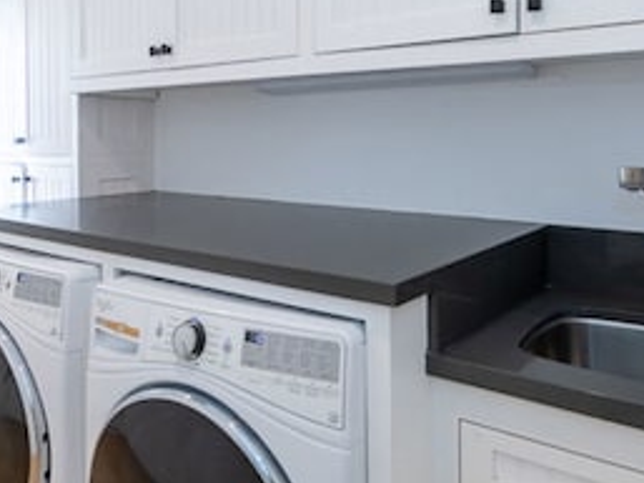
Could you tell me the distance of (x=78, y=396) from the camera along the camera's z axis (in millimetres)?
1588

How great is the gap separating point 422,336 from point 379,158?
2.79 ft

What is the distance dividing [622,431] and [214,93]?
1734mm

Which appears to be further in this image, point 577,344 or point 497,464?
point 577,344

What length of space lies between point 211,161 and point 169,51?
0.55 m

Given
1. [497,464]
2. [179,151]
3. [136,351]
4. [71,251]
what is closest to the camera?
[497,464]

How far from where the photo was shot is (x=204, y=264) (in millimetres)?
1366

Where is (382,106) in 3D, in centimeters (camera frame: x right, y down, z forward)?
(17, -40, 190)

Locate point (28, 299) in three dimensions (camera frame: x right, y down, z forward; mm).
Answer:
(-715, 128, 1642)

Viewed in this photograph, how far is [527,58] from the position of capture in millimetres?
1287

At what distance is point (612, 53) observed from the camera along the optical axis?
1.19m

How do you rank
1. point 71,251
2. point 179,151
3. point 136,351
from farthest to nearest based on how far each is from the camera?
1. point 179,151
2. point 71,251
3. point 136,351

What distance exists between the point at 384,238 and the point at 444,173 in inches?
15.0

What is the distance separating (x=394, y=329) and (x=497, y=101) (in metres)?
0.83

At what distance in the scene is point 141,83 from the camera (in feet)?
6.61

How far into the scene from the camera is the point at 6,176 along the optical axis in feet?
9.02

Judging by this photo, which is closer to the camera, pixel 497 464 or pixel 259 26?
pixel 497 464

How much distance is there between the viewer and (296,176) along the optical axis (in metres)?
2.14

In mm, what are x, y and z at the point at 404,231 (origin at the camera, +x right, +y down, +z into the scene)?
(201, -36, 1635)

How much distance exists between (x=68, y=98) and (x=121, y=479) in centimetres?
145

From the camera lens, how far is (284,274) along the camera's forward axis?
1235 millimetres

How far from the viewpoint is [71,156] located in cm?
239

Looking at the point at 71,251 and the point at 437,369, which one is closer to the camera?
the point at 437,369
